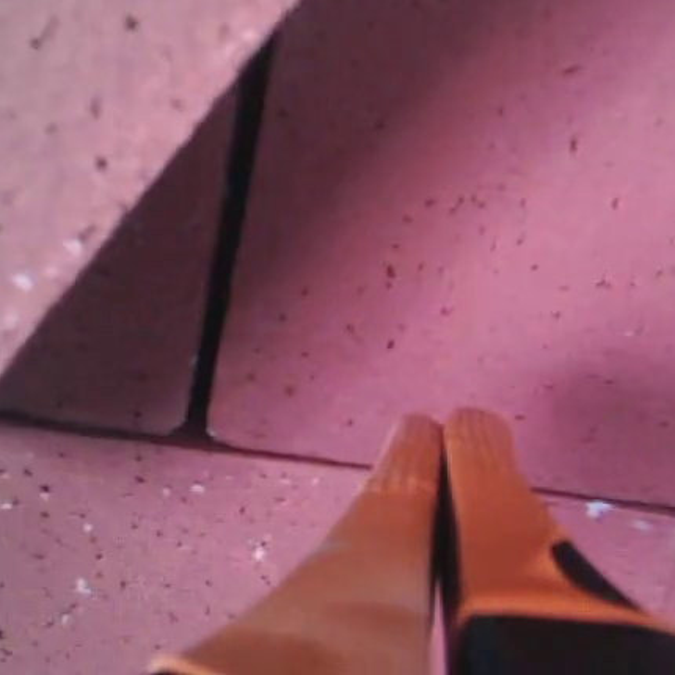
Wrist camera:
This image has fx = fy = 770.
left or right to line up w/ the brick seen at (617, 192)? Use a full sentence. Measured against the claw, the brick seen at (617, 192) lies right.
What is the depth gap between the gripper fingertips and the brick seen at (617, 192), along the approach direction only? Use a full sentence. Looking down the gripper's axis, the fingertips are behind the brick seen at (617, 192) by 0.043 meters.
